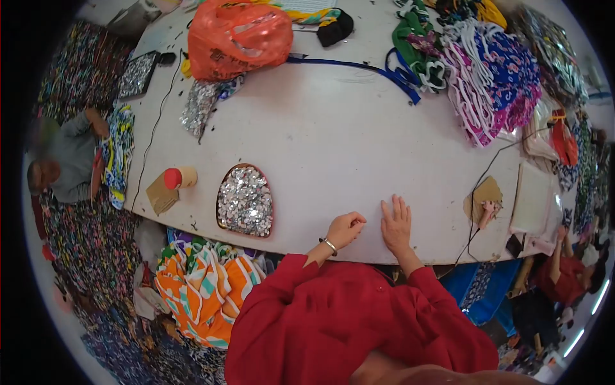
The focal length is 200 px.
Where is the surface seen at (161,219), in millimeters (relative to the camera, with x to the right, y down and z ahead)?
(-642, 127, 575)

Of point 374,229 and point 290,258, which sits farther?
point 374,229

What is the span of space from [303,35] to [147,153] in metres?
0.724

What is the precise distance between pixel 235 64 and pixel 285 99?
0.593 feet

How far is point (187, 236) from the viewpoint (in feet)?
2.162

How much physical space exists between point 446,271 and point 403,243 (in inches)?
22.94

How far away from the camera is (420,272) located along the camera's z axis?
40.7 cm

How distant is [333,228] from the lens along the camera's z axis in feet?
1.507

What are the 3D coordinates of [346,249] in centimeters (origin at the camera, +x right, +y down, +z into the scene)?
(6.8, 19.1, 58.3)

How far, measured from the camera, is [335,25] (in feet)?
1.427

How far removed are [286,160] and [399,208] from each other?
34.4 centimetres

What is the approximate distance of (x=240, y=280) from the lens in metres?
0.452

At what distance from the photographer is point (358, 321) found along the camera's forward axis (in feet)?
0.627

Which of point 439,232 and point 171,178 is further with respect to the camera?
point 439,232

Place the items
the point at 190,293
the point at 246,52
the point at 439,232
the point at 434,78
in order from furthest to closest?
the point at 439,232, the point at 434,78, the point at 190,293, the point at 246,52

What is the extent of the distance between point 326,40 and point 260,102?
0.898 feet

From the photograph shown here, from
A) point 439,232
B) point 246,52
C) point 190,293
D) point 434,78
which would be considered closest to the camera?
point 246,52

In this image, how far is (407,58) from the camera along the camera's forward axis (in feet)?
1.554

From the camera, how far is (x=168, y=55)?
489mm

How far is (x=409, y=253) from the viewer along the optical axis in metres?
0.457

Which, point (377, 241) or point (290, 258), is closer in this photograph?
point (290, 258)

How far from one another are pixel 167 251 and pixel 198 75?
0.690 metres

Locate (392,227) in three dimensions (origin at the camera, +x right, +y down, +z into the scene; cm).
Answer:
(18.8, 11.0, 51.2)
